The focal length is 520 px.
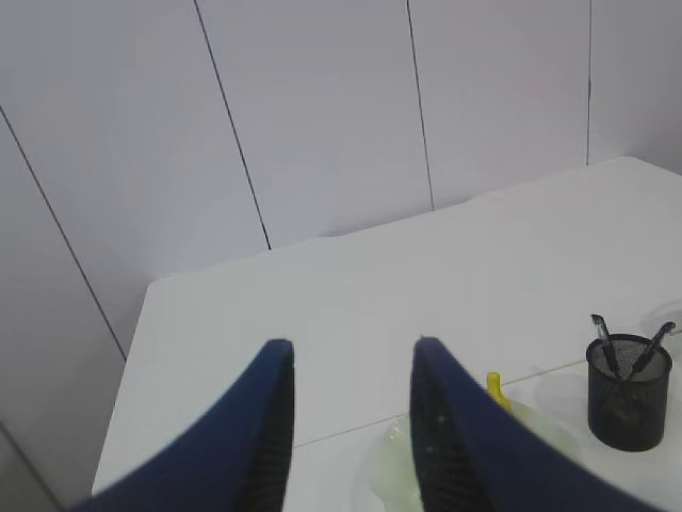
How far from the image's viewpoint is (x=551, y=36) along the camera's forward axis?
3.671ft

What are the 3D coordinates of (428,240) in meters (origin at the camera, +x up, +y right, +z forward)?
(-0.004, 0.186, 1.113)

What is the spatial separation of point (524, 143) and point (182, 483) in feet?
4.156

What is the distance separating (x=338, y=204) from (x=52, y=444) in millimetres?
938

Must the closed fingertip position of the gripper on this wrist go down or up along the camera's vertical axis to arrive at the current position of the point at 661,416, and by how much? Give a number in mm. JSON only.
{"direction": "down", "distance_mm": 163}

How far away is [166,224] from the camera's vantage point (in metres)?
1.143

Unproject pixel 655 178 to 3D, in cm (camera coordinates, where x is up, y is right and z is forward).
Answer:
(13.1, 68.7, 115.7)

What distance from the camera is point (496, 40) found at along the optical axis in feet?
3.606

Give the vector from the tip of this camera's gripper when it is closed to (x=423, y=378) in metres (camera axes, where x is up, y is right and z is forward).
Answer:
(0.005, 0.014, -0.019)

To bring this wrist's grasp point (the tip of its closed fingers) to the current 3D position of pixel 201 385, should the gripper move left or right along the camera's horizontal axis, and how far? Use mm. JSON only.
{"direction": "left", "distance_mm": 224}

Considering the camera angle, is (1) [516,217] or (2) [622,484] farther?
(1) [516,217]

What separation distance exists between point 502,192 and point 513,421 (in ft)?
4.016

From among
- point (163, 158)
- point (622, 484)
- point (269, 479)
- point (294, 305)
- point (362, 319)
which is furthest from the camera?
point (163, 158)

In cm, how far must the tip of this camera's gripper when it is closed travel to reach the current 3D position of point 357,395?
65.9

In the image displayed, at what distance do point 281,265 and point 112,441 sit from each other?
19.24 inches

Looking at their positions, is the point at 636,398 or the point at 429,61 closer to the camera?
the point at 636,398

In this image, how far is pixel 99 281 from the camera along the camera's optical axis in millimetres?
1169

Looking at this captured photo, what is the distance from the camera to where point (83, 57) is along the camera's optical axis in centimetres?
96.8

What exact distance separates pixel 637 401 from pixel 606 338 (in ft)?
0.253

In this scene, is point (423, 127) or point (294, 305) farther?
point (423, 127)

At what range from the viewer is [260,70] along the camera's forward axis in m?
1.037

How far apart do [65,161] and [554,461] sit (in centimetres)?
114.3

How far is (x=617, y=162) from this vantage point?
49.56 inches

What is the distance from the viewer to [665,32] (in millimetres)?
1168

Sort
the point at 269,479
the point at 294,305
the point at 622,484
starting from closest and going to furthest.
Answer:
the point at 269,479
the point at 622,484
the point at 294,305

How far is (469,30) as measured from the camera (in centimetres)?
107.9

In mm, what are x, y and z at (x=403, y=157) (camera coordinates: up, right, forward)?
(183, 139, 1179)
